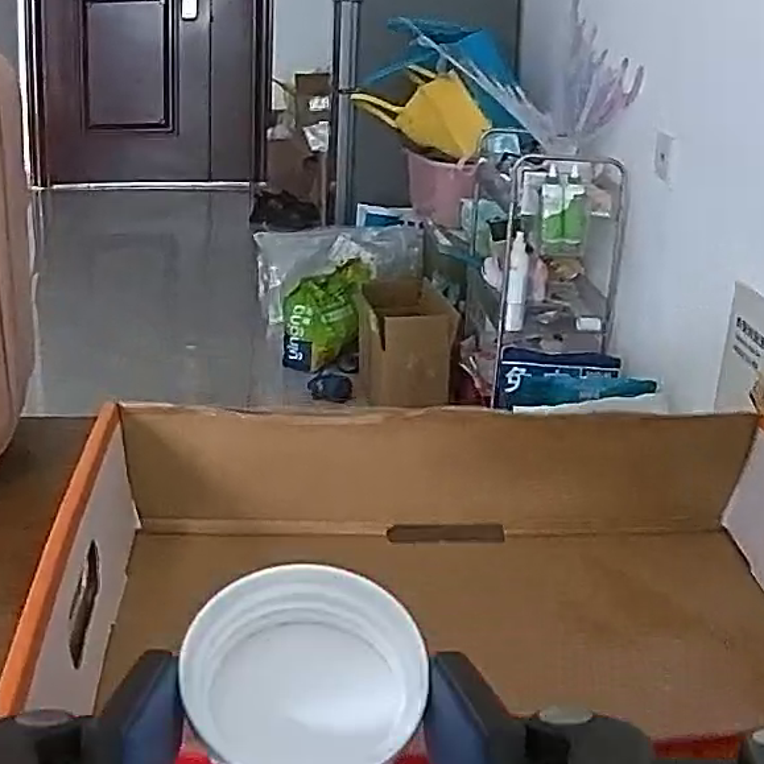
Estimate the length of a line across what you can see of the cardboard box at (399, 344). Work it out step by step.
True size: about 22.5 cm
Endpoints: (361, 345), (456, 343)
Size in the image = sqrt((456 - 361)^2 + (345 - 343)^2) = 95 px
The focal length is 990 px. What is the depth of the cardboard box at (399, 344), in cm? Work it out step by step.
Distance = focal length * true size / size in the image = 990 * 22.5 / 95 = 234.5 cm
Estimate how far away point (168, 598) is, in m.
0.436
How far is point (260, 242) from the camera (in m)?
2.863
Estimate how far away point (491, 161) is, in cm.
218.8
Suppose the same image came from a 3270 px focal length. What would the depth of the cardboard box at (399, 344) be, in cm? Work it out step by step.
Distance = focal length * true size / size in the image = 3270 * 22.5 / 95 = 774.5 cm
